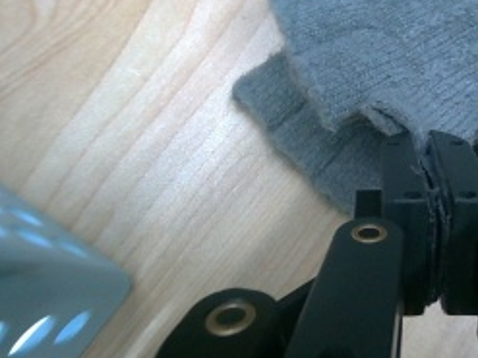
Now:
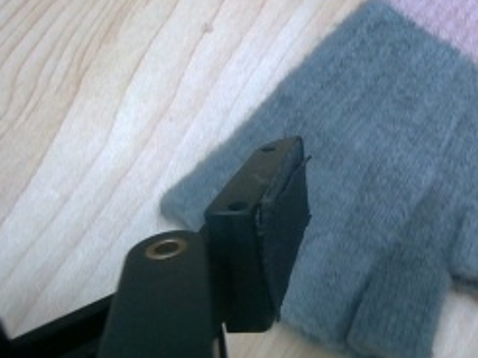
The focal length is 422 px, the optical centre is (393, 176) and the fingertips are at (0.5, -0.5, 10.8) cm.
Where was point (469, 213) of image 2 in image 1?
out of view
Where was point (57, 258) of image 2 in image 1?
[135, 129]
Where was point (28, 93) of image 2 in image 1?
out of view
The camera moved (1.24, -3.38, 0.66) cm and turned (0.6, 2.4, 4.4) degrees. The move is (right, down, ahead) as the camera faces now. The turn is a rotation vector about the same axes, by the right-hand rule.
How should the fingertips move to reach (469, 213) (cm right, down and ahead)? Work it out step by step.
In image 1: out of view, so can't triangulate
Depth: about 14.1 cm
Right of the camera = (x - centre x) * depth / focal length = (469 - 393) * 14.1 / 422 = 2.5 cm
Down from the camera = (y - centre y) * depth / focal length = (213 - 176) * 14.1 / 422 = 1.2 cm
Offset = (right, down, depth) - fingertips = (2.5, 1.2, 14.1) - (0.5, -0.5, 10.8) = (2.0, 1.7, 3.3) cm
Between the fingers? no
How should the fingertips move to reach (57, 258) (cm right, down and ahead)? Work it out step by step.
In image 1: (135, 129)
Lens distortion: small
With the camera's turn undone = (135, 129) rotated by (-0.6, -2.4, -4.4) degrees = (108, 153)
Parallax in y = 153 - 258 = -105 px
Pixels from centre = 153 - 176 = -23 px
Depth = (focal length * move down - pixels from centre * move ahead) / parallax = (422 * (-3.38) - (-23) * 0.66) / (-105) = (-1426.36 - (-15.18)) / (-105) = -1411.18 / (-105) = 13.4 cm
Right of the camera = (x - centre x) * depth / focal length = (57 - 393) * 13.4 / 422 = -10.7 cm
Down from the camera = (y - centre y) * depth / focal length = (258 - 176) * 13.4 / 422 = 2.6 cm
Offset = (right, down, depth) - fingertips = (-10.7, 2.6, 13.4) - (0.5, -0.5, 10.8) = (-11.2, 3.1, 2.6) cm
Between the fingers? no
